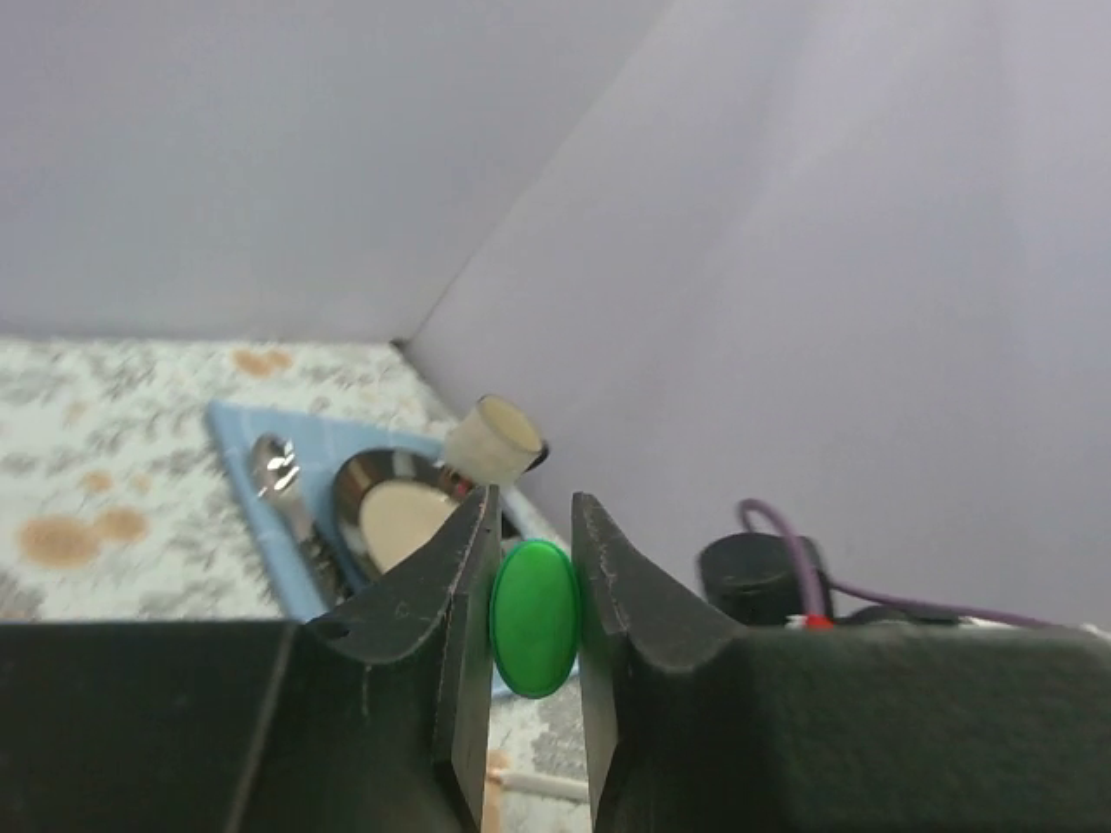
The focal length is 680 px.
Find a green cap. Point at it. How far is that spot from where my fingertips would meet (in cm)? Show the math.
Where the fingertips would meet: at (535, 505), depth ≈ 14.9 cm
Green cap: at (533, 597), depth ≈ 11.2 cm
Forward = object depth − fingertip depth = 11.2 − 14.9 = -3.7 cm
Right of the fingertips ≈ 0.0 cm
Down from the fingertips ≈ 1.1 cm
Straight-line distance = √(forward² + right² + down²) = √((-3.7)² + 0.0² + 1.1²) = 3.9 cm
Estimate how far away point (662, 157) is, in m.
0.79
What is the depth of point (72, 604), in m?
0.38
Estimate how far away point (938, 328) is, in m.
0.68
